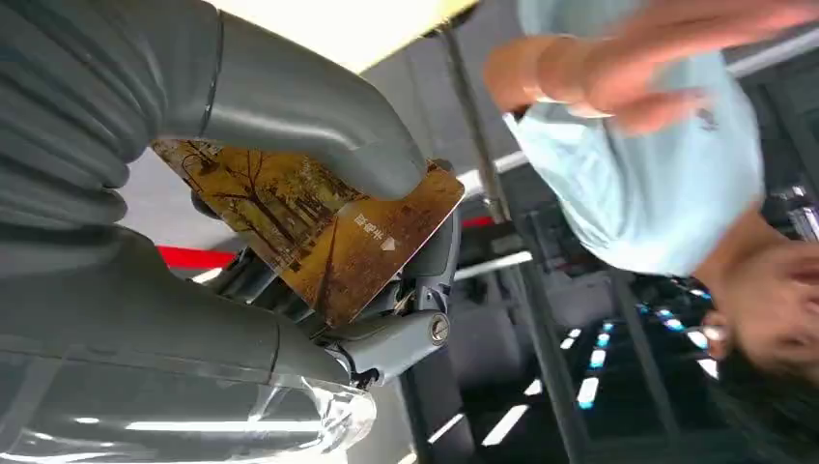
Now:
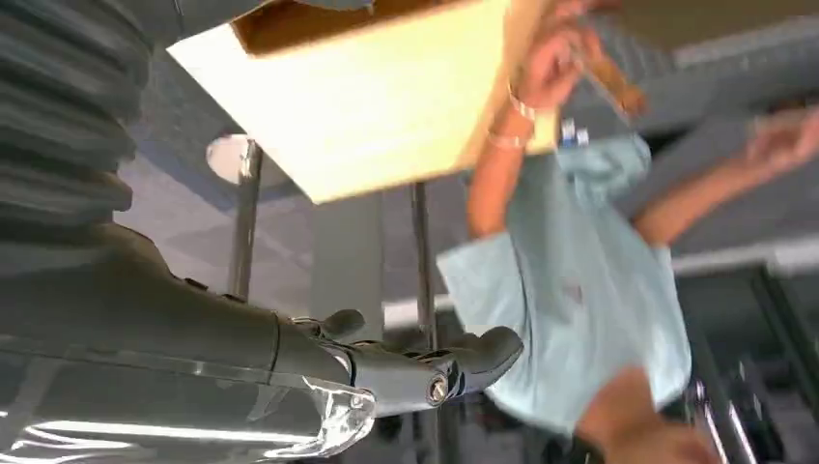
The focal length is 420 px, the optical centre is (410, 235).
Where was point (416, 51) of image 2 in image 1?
out of view
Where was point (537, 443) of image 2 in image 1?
[624, 276]
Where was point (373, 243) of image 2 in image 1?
[417, 117]
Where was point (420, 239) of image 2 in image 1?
[467, 101]
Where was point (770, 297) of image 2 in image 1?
out of view
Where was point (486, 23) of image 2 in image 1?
out of view
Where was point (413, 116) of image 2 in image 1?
out of view
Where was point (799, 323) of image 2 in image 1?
out of view
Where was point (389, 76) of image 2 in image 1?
out of view
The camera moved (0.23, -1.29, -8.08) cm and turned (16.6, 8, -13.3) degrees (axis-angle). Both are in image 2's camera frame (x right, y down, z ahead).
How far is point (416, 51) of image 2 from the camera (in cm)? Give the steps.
Match in image 1: out of view, so can't triangulate
Depth ≈ 48.2 cm
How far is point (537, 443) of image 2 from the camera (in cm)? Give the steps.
Match in image 1: (624, 276)
Lens distortion: small
Without the rotation = (624, 276) rotated by (-16.6, -8, 13.3) degrees = (540, 443)
Parallax in x = 540 - 537 = 3 px, too small to triangulate
Depth ≈ 315.6 cm
